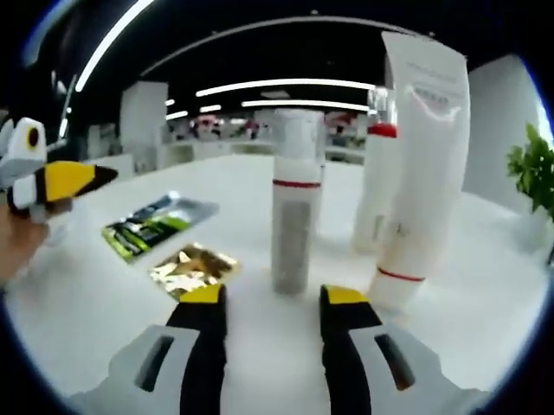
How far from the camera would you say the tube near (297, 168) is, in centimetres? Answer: 9.9 cm from the camera.
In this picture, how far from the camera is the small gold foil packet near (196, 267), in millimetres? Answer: Roughly 150 mm.
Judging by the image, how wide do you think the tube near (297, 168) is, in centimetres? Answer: roughly 2.6 cm
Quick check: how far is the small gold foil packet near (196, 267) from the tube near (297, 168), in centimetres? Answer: Straight line: 12.5 cm.
